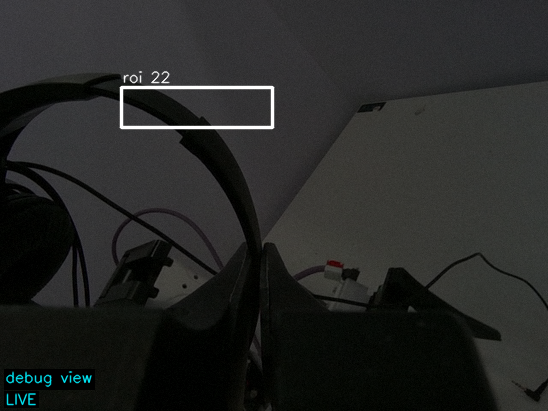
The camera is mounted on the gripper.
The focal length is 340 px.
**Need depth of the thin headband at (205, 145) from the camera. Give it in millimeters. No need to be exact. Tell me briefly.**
108 millimetres.

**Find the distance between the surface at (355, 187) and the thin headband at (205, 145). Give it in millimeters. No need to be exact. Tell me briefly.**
Roughly 763 millimetres.

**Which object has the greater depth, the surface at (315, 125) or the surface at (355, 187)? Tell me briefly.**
Probably the surface at (315, 125).

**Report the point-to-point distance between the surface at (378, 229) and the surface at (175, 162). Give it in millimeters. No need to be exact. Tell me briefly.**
544 millimetres or so.

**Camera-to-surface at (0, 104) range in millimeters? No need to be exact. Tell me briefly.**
I'd say 107 millimetres.

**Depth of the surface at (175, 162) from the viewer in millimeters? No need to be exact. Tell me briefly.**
Approximately 893 millimetres.

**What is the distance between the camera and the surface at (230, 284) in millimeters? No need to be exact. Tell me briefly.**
I'd estimate 93 millimetres.

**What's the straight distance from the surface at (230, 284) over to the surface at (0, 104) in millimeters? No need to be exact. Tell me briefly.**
About 95 millimetres.

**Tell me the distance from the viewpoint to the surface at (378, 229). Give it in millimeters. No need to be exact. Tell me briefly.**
Maybe 698 millimetres.

